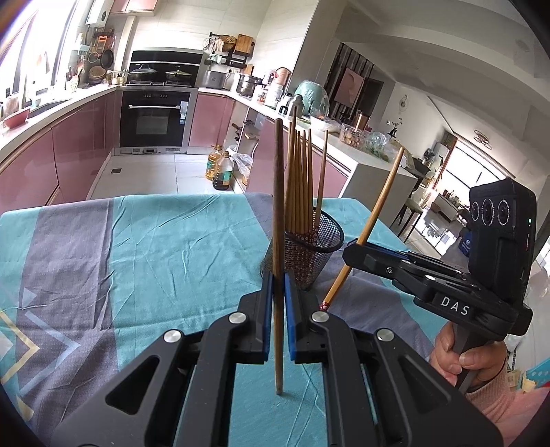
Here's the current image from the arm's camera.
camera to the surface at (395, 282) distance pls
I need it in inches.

The depth is 4.9 inches.

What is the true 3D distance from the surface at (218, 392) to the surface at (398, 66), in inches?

About 167.8 inches, straight-line.

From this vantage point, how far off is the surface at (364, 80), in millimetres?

2985 millimetres.

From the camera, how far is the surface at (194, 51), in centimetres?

I'd say 164.2 centimetres.

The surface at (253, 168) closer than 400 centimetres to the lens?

yes

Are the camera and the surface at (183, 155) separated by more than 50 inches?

yes

